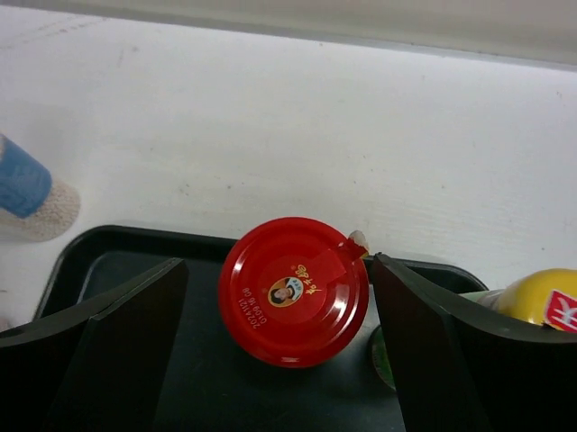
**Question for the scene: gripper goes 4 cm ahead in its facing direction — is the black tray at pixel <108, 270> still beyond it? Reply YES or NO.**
YES

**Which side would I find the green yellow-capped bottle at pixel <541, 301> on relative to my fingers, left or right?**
right

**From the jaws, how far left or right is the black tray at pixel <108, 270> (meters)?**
left: 0.150 m

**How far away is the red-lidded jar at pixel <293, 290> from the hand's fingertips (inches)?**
0.5 in

